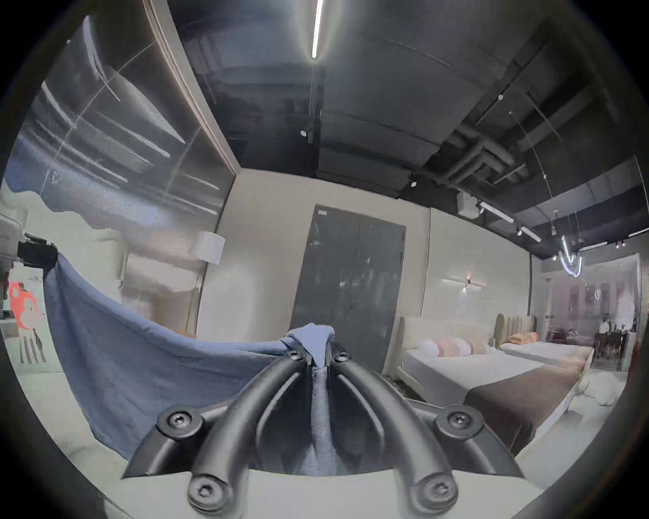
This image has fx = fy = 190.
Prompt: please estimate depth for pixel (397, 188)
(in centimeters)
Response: approximately 266.4 centimeters

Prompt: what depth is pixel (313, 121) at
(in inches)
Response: approximately 63.2 inches

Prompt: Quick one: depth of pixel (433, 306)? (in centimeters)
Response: approximately 267.8 centimeters

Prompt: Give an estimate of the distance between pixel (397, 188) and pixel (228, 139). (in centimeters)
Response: approximately 322.4 centimeters

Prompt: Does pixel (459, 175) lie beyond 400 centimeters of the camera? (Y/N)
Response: N

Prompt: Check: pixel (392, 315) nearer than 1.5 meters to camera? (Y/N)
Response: N

